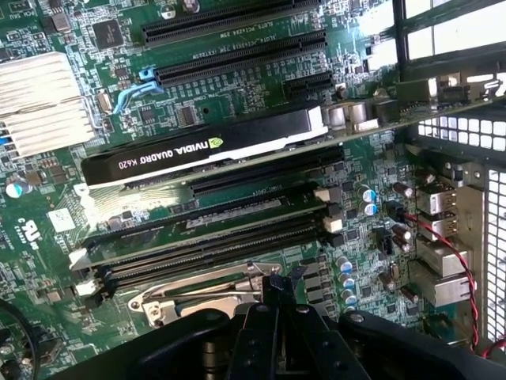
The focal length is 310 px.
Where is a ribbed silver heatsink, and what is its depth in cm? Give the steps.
Location: (44, 118)
Endpoints: (28, 58), (51, 150)
Apparent size = sqrt((51 - 28)^2 + (150 - 58)^2) = 95 px
Actual size: about 4.4 cm
Depth = focal length * actual size / apparent size = 310 * 4.4 / 95 = 14.4 cm
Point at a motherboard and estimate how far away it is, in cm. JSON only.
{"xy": [103, 77], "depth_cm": 16.0}
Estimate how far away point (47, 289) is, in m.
0.192
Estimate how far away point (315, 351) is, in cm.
7.9
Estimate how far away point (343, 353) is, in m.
0.078
